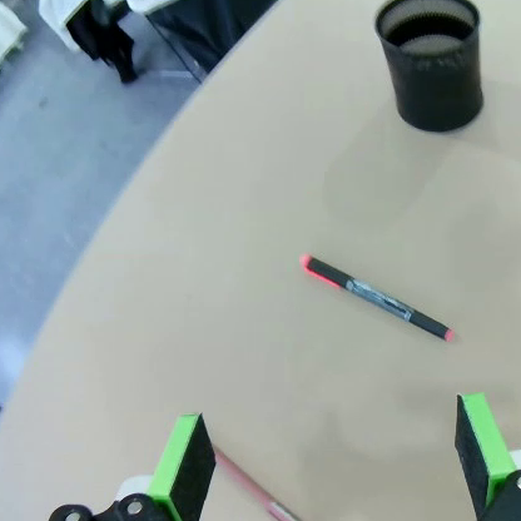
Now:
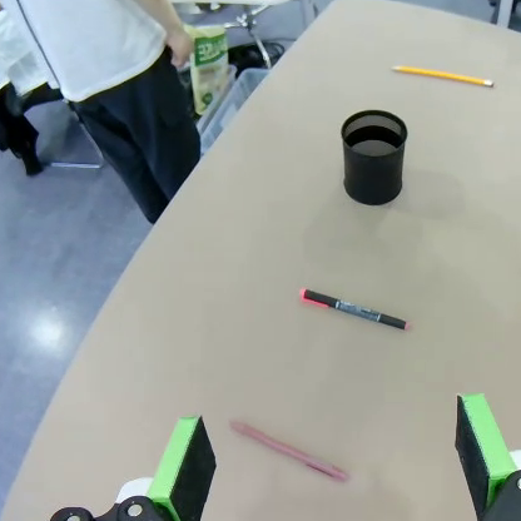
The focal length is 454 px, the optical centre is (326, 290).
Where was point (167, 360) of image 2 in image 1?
[135, 330]
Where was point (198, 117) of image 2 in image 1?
hidden
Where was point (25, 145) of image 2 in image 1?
[119, 54]
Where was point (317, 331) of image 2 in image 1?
[317, 321]
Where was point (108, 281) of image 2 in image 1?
hidden
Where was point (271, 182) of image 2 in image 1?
[296, 95]
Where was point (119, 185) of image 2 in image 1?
hidden
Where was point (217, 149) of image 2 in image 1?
[239, 53]
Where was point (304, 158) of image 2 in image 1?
[347, 62]
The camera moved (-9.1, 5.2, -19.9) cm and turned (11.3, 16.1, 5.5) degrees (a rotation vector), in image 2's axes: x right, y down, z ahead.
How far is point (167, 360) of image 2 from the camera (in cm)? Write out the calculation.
Same point in image 1: (135, 330)
Lens distortion: too large to triangulate
Estimated depth ≈ 53.5 cm
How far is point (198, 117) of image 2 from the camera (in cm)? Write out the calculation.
Same point in image 1: hidden, so can't triangulate
Estimated depth ≈ 192.1 cm
